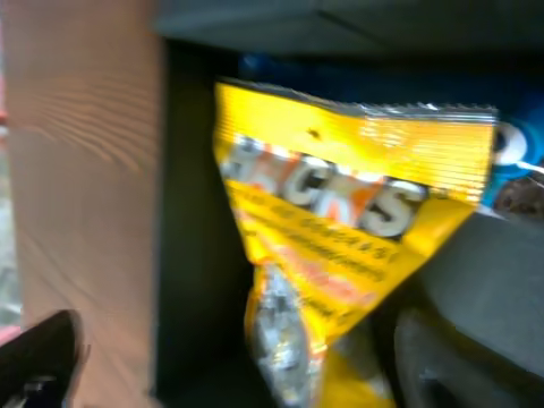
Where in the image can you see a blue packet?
[521,147]

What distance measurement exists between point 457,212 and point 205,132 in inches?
4.15

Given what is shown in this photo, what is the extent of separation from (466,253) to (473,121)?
0.071 m

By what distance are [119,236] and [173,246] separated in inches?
8.73

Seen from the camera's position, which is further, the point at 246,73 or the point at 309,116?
the point at 246,73

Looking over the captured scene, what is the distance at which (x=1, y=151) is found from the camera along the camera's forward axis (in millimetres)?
850

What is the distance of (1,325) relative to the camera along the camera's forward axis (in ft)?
3.190

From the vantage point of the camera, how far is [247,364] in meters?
0.210

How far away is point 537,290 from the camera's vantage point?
14.1 centimetres

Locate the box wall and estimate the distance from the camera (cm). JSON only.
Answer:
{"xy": [187, 227], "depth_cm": 17.2}

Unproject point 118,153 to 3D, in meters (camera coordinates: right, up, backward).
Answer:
(-0.147, 0.048, -0.338)

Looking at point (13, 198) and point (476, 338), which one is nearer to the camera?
point (476, 338)

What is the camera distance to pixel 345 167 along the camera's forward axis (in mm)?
126

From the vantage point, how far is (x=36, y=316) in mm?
653

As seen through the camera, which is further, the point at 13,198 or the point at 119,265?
the point at 13,198

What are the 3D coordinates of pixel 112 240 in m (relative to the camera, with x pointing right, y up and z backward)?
(-0.169, -0.039, -0.375)

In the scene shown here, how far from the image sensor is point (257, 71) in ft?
0.515

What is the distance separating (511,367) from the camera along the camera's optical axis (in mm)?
67
